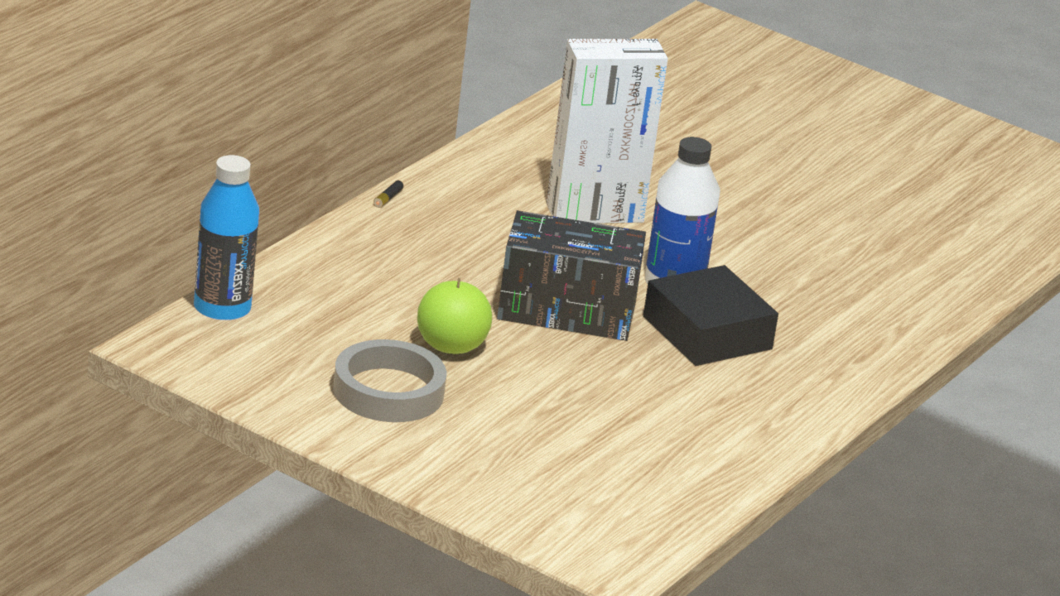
What's the camera's distance to the box seen at [710, 314]? Answer in a sentence.
The distance from the camera to the box seen at [710, 314] is 3.20 m.

i need the depth for the bottle seen at [684, 213]
Answer in a sentence.
Looking through the camera, the bottle seen at [684, 213] is about 3.26 m away.

For this image, determine the depth of point [680, 216]. Tell me briefly.
The camera's distance to point [680, 216] comes out to 3.26 m.

Estimate how far from the lens point [619, 231] is. Tell me briefly.
The depth of point [619, 231] is 3.24 m.

